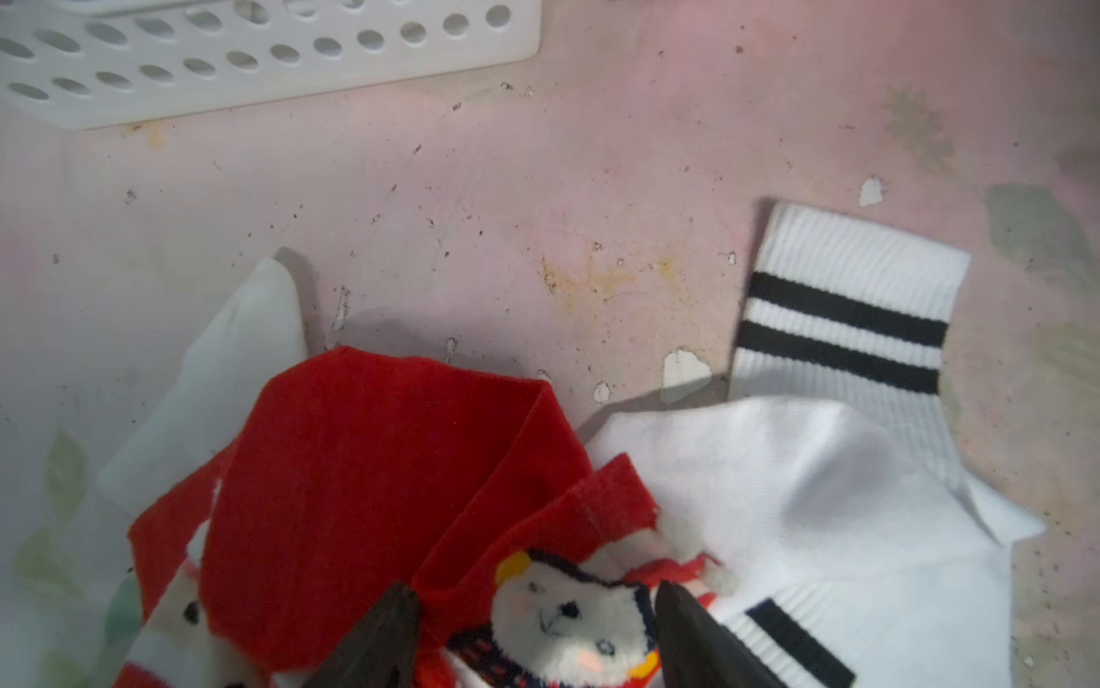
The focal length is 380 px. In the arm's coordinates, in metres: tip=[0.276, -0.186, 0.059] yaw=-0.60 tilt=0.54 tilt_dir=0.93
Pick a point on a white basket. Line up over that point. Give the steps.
White basket: pixel (124, 67)
Spot straight below the gripper: (537, 583)
Gap right in the picture ~ -0.131 m
Gap up in the picture ~ 0.144 m
Picture right, in the arm's axes = (cos(yaw), sin(yaw)) = (cos(-0.60), sin(-0.60)) = (0.825, -0.565)
Picture up, in the arm's axes = (-sin(yaw), cos(yaw)) = (0.565, 0.825)
Move = gap right * picture right + gap up * picture up = -0.131 * (0.825, -0.565) + 0.144 * (0.565, 0.825) = (-0.027, 0.193) m
New position = tip + move = (0.276, -0.186) + (-0.027, 0.193) = (0.249, 0.007) m
Distance to move = sqrt((-0.027)**2 + 0.193**2) = 0.195 m
Lined up before moving (within 0.02 m)? 0.195 >= 0.02, so no
